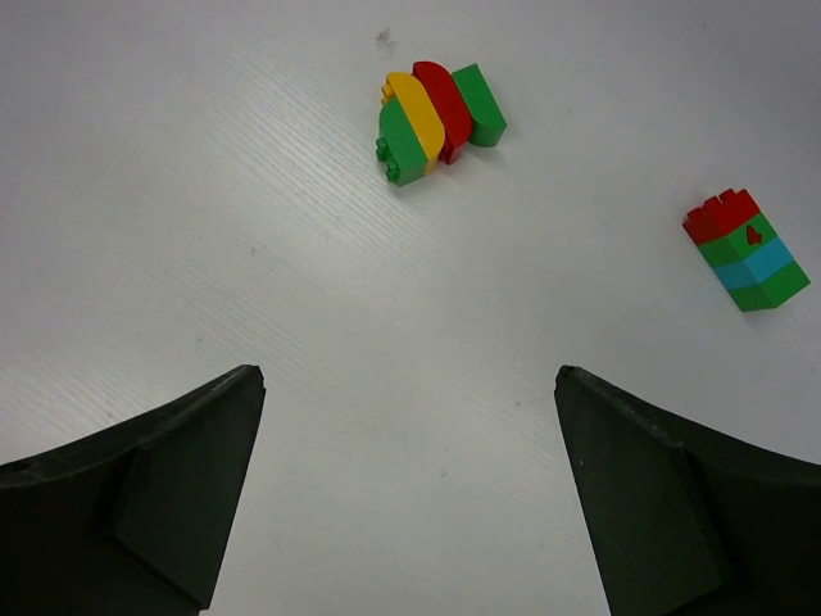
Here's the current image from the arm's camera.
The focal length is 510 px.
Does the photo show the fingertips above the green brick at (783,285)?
no
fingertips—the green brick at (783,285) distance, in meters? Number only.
0.307
